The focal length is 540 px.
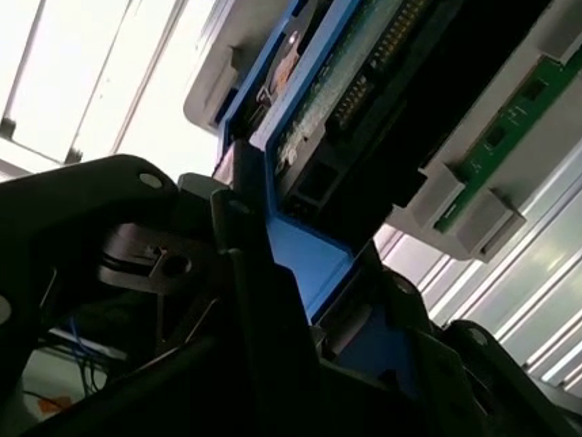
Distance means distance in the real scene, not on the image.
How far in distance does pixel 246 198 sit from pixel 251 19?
179 mm

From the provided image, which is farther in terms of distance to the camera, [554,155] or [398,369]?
[554,155]

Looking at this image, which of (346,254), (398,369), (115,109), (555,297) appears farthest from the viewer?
(555,297)

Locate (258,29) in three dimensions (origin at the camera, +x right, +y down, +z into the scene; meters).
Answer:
(-0.017, -0.095, 0.272)

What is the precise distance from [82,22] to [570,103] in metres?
0.266

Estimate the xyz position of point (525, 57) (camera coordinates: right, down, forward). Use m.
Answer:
(0.122, -0.084, 0.291)

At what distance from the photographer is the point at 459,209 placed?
303 millimetres

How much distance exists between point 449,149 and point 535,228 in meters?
0.088

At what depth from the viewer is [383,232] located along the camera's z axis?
0.346 metres

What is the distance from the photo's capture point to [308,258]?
12.7 centimetres

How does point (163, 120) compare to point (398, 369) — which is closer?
point (398, 369)

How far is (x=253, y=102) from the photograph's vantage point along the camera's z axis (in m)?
0.222

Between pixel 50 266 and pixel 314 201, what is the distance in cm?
6.1

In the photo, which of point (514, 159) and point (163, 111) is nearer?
point (163, 111)

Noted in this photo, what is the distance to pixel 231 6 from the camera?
0.893 feet

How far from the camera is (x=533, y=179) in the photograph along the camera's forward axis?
328 millimetres

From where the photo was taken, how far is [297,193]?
0.410 ft

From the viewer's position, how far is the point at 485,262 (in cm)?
32.8

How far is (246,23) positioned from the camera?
0.271 meters

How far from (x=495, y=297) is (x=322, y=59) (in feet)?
0.954

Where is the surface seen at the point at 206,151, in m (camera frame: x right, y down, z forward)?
(-0.049, -0.039, 0.310)

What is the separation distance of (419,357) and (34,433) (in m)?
0.063

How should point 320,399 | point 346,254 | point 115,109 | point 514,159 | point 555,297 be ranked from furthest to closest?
1. point 555,297
2. point 514,159
3. point 115,109
4. point 346,254
5. point 320,399
